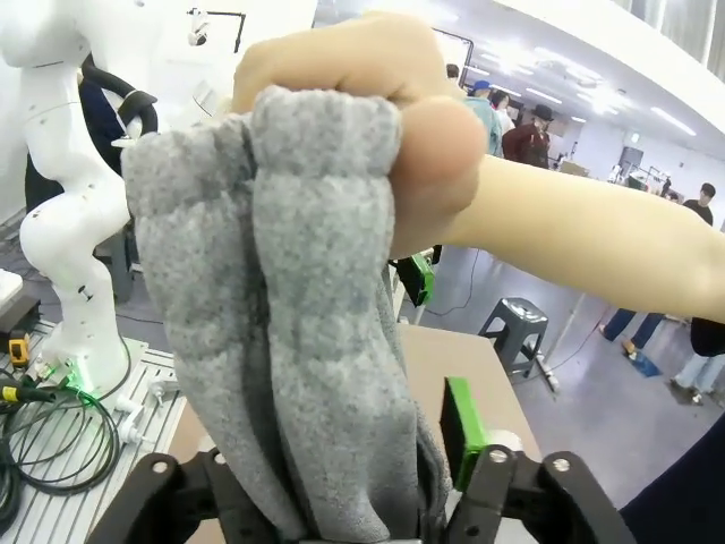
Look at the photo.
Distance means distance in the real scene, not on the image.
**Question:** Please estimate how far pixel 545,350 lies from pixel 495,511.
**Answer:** It's about 9.4 ft.

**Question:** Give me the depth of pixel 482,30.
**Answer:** Somewhere near 14.1 ft.

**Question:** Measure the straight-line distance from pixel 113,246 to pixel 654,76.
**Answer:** That's roughly 17.9 ft.

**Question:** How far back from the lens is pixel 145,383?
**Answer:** Roughly 2.4 ft from the viewpoint.

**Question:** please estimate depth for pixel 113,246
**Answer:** It's 6.8 ft away.

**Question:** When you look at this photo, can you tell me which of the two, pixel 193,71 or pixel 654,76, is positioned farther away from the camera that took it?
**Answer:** Pixel 654,76, it's more distant.

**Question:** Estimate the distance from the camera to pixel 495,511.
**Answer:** 0.3 ft from the camera.

